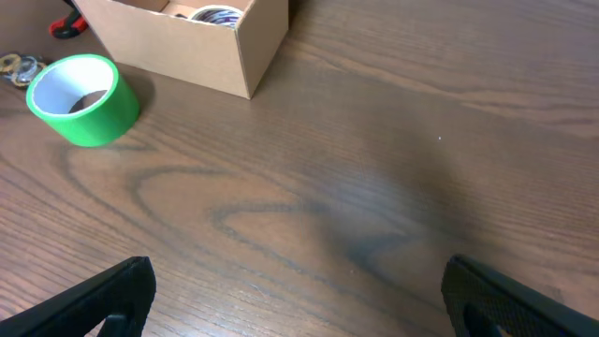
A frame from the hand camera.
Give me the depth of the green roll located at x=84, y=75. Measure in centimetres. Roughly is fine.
About 34 cm.
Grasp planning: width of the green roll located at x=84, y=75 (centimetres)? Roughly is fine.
Around 10 cm, I'd say.
